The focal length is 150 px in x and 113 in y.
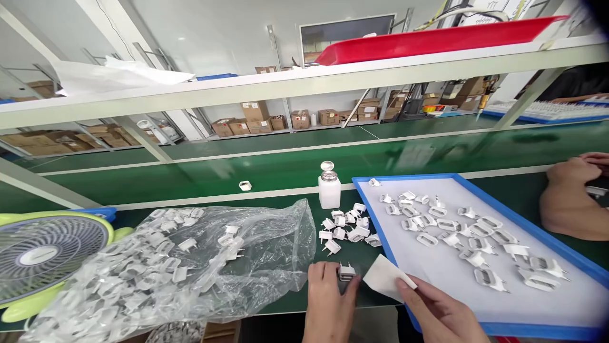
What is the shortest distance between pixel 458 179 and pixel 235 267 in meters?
0.746

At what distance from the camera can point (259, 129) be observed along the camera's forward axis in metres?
3.089

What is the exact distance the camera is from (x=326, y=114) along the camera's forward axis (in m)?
3.137

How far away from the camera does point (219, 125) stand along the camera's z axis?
3.154 metres

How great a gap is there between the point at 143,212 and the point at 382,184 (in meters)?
1.013

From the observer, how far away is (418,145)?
1577 mm

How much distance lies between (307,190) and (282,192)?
89 mm

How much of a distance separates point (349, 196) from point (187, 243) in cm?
58.1

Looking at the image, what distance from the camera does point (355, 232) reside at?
1.219 ft

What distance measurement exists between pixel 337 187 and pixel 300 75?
34.6cm

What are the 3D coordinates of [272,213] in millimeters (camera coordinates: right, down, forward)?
(-80, 155, 402)

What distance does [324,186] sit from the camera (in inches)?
15.78

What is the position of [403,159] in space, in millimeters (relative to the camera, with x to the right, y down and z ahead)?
(1256, -184, 1845)

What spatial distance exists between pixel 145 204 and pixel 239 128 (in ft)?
9.643

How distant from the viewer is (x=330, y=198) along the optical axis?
429mm

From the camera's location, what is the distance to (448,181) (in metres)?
0.499

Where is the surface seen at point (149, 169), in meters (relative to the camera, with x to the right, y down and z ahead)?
(-0.793, -0.008, 0.772)

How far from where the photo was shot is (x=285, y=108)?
297.0 centimetres
